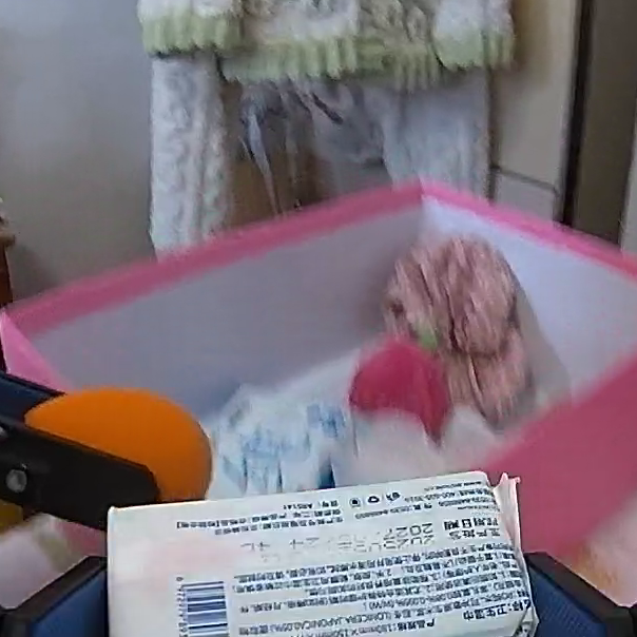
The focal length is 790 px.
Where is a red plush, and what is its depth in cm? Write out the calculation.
Location: (404, 380)
Edge pixels: (359, 367), (450, 400)
Span in pixels = √((450 - 359)² + (400 - 367)²) = 97 px
Physical span ≈ 5.1 cm
Distance = focal length · physical span / span in pixels = 790 · 5.1 / 97 = 41.5 cm
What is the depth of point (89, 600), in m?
0.120
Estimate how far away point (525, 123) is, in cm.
120.7
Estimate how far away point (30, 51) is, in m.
1.338
